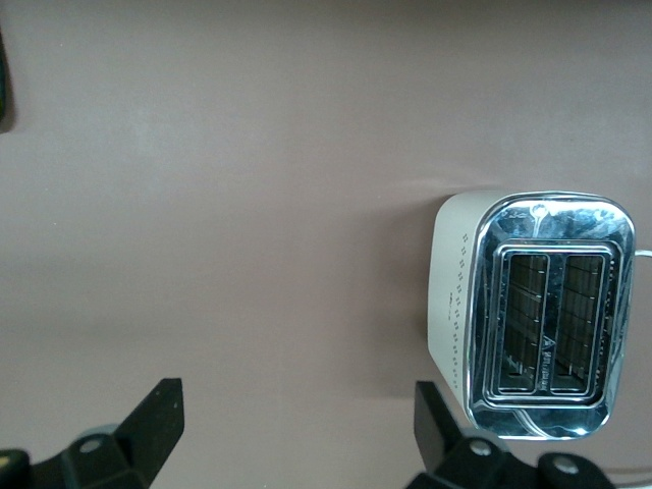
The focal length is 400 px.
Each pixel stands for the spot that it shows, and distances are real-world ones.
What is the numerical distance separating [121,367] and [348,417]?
0.340 m

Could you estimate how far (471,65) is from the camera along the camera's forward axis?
510 millimetres

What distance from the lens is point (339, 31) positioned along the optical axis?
1.656 feet

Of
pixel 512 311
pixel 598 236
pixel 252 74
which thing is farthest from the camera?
pixel 252 74

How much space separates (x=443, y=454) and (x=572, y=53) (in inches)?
22.69

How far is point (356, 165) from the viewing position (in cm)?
52.9

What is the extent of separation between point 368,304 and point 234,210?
0.226 meters

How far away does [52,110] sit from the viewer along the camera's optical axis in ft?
1.709

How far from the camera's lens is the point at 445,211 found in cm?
49.9

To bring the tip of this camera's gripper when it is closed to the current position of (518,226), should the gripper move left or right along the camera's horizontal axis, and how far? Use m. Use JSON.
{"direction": "right", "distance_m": 0.183}

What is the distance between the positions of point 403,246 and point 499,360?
0.209m

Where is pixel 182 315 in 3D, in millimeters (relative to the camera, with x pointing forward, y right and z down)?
(559, -207, 98)

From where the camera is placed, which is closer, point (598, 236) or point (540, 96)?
point (598, 236)

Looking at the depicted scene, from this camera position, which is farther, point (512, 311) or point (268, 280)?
point (268, 280)

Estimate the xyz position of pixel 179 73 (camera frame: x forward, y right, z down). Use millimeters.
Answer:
(513, -195, -226)

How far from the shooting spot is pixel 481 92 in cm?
51.4

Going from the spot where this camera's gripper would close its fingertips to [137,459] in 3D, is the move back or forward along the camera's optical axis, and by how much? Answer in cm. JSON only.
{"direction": "back", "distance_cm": 4.9}

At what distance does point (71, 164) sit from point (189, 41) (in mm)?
230

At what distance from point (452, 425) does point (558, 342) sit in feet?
1.208

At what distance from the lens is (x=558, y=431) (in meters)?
0.383

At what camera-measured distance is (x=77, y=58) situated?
1.677ft

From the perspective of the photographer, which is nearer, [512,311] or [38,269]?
[512,311]

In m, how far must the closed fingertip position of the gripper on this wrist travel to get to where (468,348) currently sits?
0.264

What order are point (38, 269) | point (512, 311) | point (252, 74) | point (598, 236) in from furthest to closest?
point (38, 269) → point (252, 74) → point (512, 311) → point (598, 236)

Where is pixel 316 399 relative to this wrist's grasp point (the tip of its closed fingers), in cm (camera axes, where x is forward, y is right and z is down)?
(41.3, -0.7, 16.6)

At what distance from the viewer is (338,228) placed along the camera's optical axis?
21.30 inches

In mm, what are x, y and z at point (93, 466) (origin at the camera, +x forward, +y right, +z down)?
(97, -59, 55)
